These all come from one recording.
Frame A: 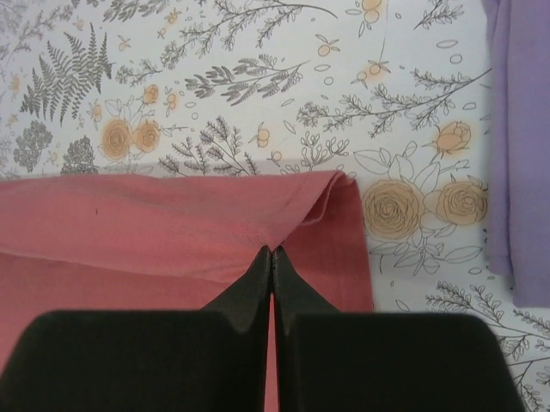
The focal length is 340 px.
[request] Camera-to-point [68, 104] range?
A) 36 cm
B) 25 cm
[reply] A) 36 cm
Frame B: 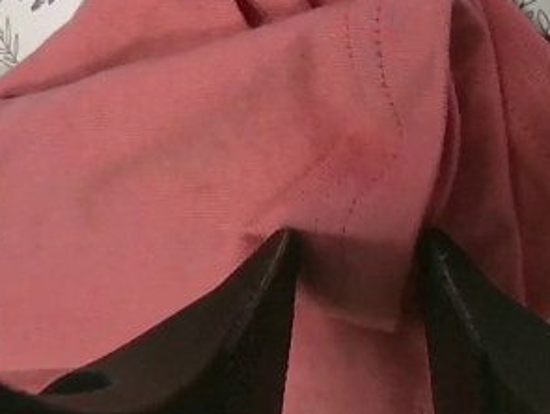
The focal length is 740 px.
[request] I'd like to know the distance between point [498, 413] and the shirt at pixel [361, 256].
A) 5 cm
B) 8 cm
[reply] B) 8 cm
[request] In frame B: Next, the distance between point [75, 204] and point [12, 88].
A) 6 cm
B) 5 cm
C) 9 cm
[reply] B) 5 cm
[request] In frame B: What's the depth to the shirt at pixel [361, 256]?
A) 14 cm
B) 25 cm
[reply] A) 14 cm
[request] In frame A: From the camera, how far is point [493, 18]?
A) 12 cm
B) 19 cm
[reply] B) 19 cm
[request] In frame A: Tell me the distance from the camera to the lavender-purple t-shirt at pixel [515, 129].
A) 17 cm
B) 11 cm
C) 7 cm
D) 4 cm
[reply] A) 17 cm
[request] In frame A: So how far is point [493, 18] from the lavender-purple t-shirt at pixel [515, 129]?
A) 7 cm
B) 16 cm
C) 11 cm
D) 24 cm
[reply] A) 7 cm
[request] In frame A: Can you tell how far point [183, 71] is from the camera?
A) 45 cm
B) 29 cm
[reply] B) 29 cm
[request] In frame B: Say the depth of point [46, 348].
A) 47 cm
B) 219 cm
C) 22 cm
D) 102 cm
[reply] C) 22 cm
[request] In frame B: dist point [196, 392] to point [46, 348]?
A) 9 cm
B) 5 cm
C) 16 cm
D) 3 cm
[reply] C) 16 cm
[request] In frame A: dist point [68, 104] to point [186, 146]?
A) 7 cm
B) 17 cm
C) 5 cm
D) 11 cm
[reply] B) 17 cm
